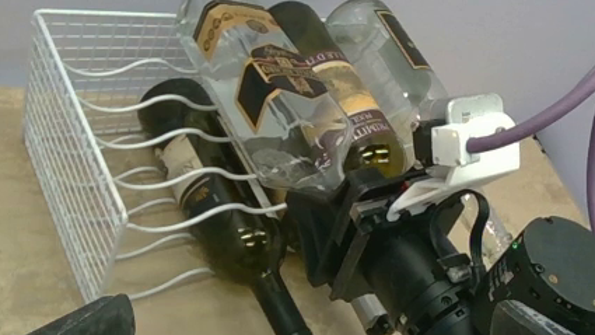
Do you need to move left to be aligned with the bottle located at <240, 238>? (yes/no)

yes

Ignoring left-right and up-down, how far ahead of the fingers along the gripper's pointing direction is the bottle located at <240, 238> in centimeters? No need to be exact. Answer in a sentence.

Along where the gripper points, the separation between its tips and the bottle located at <240, 238> is 25 centimetres.

